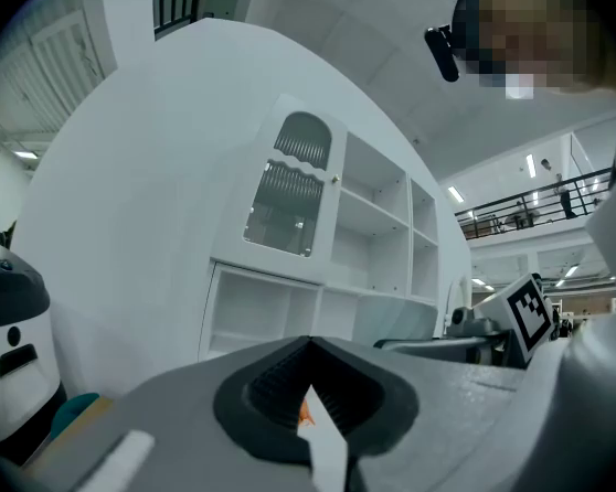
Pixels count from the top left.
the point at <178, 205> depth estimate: 52.0 centimeters.
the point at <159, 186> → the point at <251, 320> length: 62.8 centimeters.
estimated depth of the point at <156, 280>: 44.0 centimeters.
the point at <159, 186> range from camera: 50.3 centimeters.
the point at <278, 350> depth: 8.1 centimeters.
